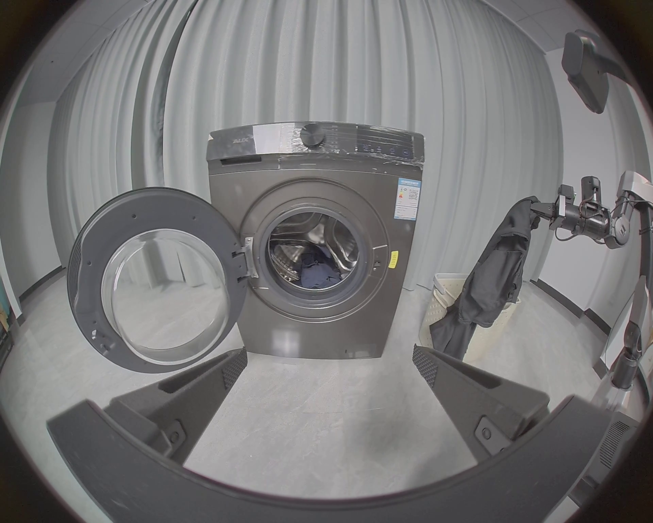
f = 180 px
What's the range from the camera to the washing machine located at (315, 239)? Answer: 0.791m.
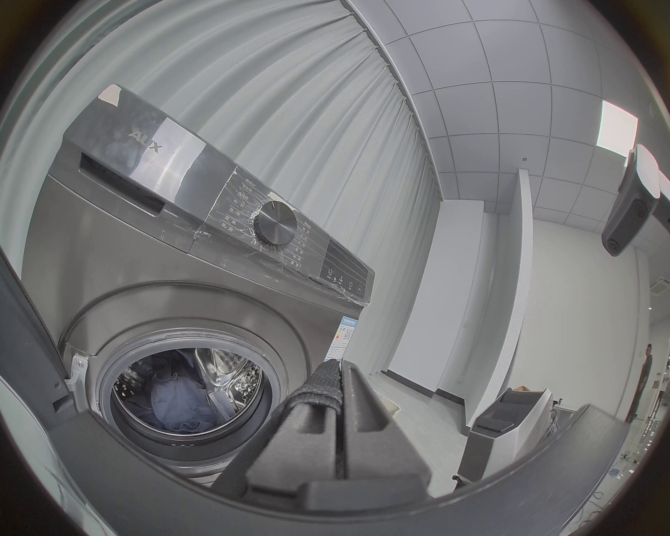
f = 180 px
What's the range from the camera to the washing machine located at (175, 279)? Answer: 0.163m.
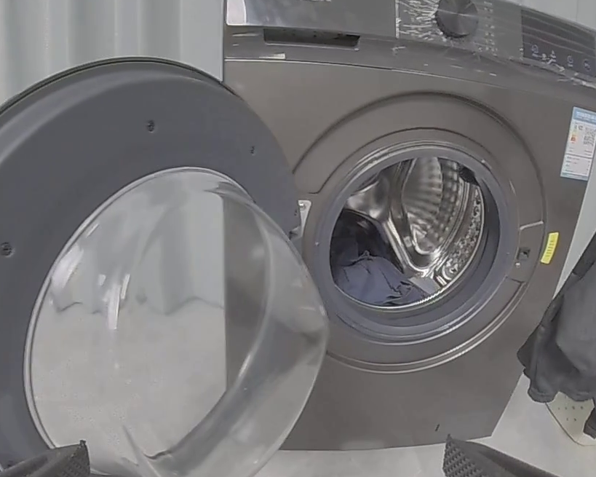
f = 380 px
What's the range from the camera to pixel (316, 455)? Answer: 0.714m.
